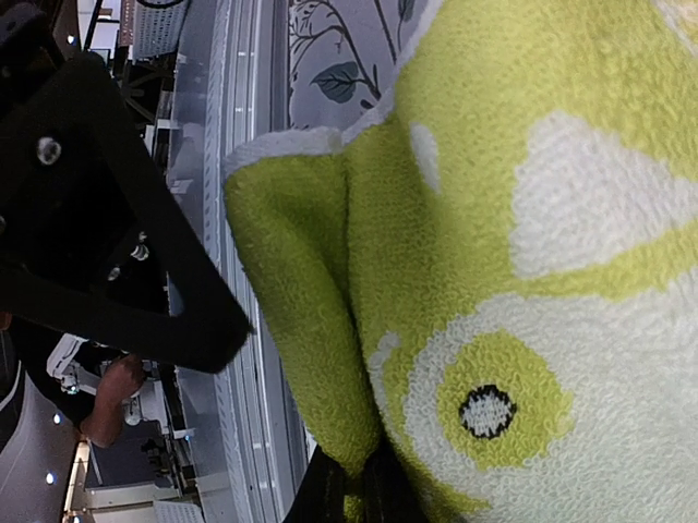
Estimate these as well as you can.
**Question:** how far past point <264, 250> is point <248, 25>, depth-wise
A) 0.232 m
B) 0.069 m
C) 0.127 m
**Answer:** C) 0.127 m

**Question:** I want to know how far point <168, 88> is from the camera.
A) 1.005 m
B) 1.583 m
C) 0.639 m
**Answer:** C) 0.639 m

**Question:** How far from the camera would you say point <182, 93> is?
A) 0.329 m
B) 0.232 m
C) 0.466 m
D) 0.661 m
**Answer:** C) 0.466 m

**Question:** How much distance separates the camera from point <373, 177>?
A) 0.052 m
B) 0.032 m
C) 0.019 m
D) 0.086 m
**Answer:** D) 0.086 m

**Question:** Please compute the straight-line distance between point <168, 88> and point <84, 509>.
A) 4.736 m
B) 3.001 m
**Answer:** A) 4.736 m

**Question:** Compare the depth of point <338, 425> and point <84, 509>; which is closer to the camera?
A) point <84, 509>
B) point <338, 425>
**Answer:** B) point <338, 425>

